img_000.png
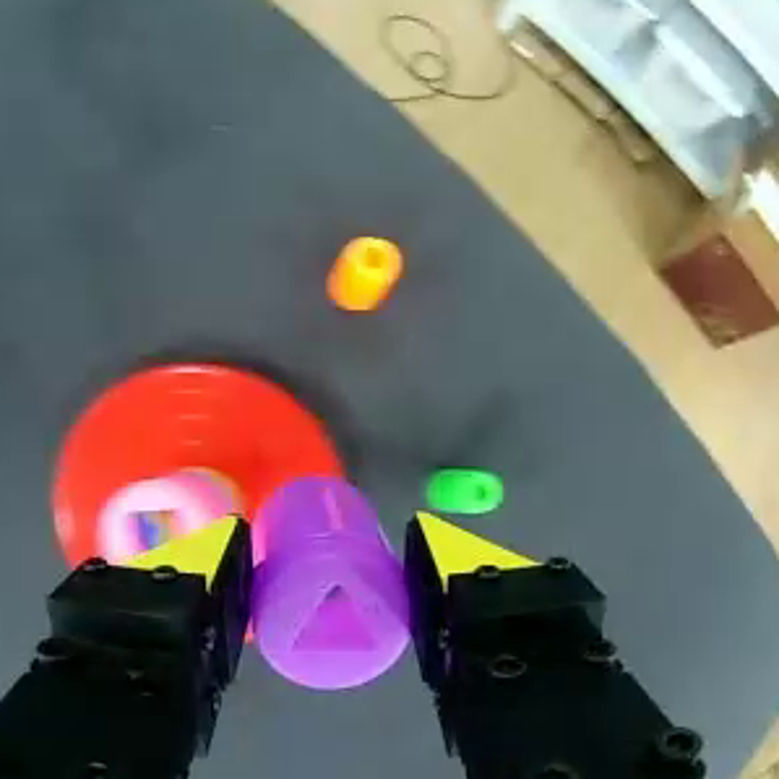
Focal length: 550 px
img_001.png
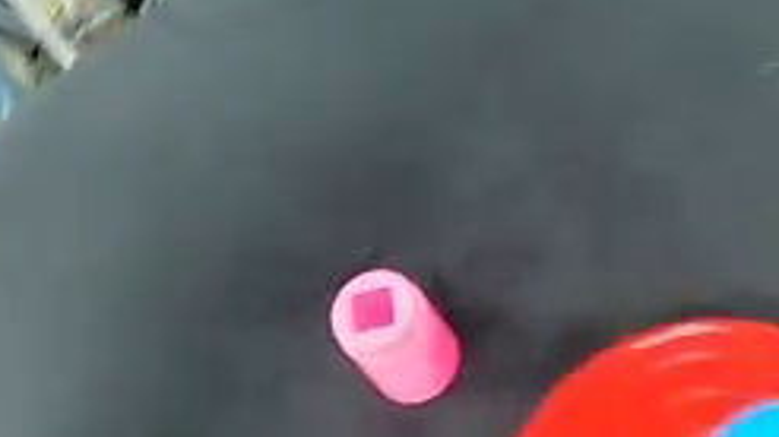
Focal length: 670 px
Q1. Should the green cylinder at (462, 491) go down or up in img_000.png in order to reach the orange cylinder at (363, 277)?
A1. Up.

